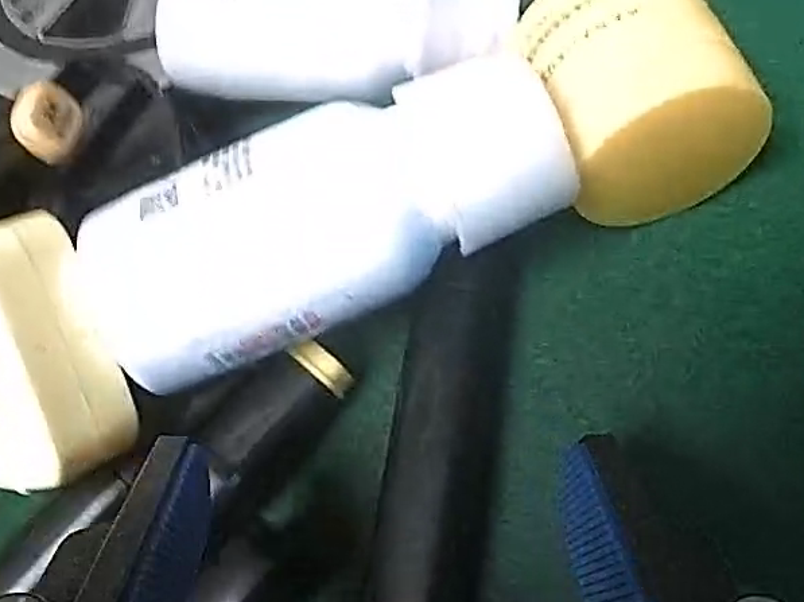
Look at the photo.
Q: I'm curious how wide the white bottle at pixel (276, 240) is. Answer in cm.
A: 3.4 cm
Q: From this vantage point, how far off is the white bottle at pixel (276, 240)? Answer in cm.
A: 12.7 cm
